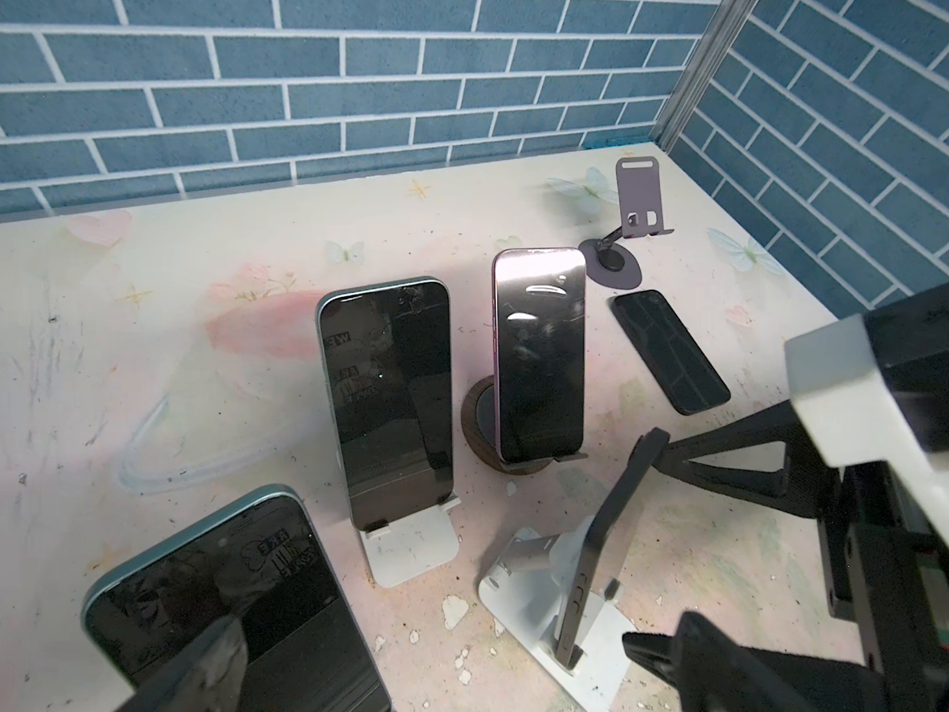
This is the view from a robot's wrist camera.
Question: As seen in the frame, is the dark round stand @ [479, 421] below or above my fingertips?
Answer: above

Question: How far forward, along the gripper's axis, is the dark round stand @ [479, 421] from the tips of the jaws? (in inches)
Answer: 10.0 in

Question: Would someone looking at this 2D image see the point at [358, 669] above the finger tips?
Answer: no

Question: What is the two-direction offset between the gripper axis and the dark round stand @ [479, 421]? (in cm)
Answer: 1.9 cm to the right / 11.6 cm down

